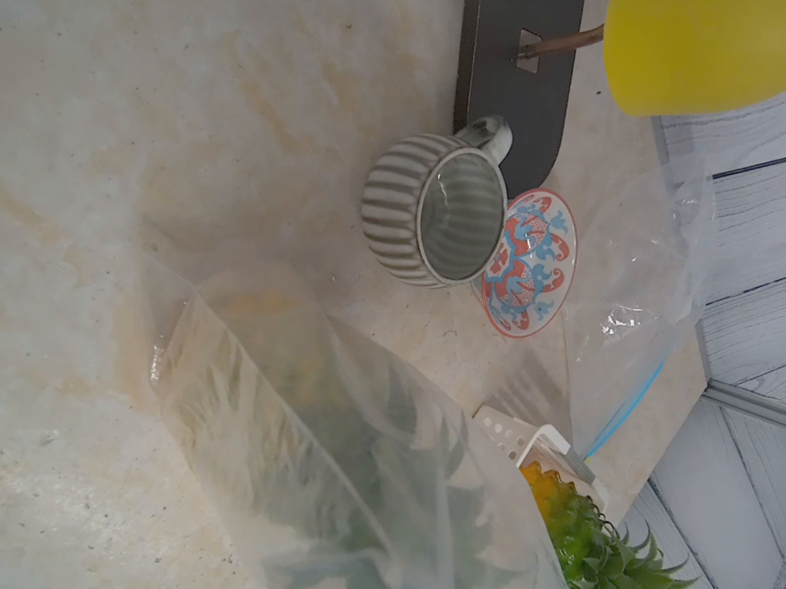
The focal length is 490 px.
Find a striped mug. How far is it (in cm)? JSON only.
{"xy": [452, 198], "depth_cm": 35.7}
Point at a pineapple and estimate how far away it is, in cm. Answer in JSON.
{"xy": [618, 573], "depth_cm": 44.9}
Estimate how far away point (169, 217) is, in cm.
29.8
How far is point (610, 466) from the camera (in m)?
0.747
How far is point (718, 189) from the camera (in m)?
0.618
